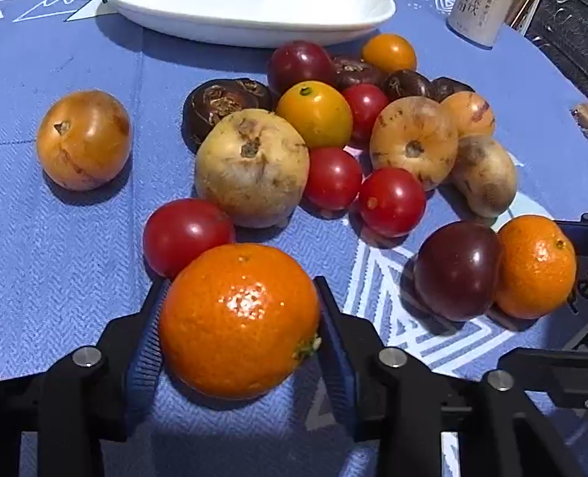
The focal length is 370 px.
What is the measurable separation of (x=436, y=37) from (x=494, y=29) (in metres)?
0.087

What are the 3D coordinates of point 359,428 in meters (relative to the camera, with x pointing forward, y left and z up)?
(0.072, -0.015, -0.041)

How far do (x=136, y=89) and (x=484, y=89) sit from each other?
287mm

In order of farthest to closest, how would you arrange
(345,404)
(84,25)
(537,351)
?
(84,25)
(537,351)
(345,404)

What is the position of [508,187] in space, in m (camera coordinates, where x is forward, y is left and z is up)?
(0.163, -0.108, 0.022)

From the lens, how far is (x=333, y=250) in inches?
6.17

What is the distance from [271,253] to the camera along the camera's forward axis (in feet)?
0.332

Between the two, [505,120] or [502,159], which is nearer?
[502,159]

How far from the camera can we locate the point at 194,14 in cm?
17.9

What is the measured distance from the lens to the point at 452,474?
0.358 feet

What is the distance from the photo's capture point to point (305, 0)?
0.304 m

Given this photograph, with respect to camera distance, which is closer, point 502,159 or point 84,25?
point 502,159

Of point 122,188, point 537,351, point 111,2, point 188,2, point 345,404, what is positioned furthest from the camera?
point 188,2

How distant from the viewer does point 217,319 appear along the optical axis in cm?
8.6

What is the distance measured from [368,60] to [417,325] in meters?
0.171

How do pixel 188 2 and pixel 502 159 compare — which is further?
pixel 188 2

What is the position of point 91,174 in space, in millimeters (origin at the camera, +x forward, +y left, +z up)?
(130, 79, 24)

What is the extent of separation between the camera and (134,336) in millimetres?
84

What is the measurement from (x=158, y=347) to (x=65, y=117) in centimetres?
10.1

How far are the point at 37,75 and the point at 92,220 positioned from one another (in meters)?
0.134

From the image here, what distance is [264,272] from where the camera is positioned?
0.095m

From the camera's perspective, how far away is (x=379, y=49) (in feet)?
0.715

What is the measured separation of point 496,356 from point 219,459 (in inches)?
4.70
